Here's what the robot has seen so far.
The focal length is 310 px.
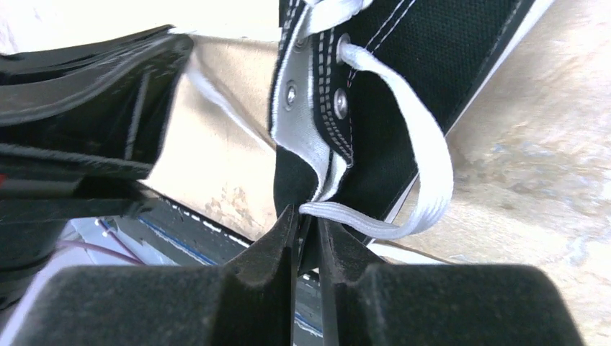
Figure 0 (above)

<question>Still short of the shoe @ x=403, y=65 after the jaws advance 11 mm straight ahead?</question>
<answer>Yes</answer>
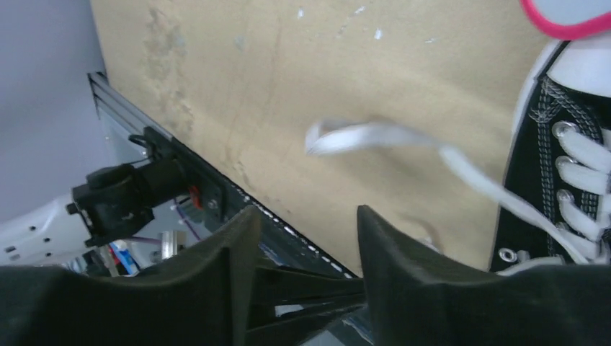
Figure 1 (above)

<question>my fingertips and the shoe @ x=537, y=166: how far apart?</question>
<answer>From the fingertips, the distance to the shoe @ x=537, y=166 comes to 119 mm.</answer>
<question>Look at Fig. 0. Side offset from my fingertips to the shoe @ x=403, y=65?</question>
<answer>The TCP must translate sideways to align with the shoe @ x=403, y=65, by 35 mm right.</answer>
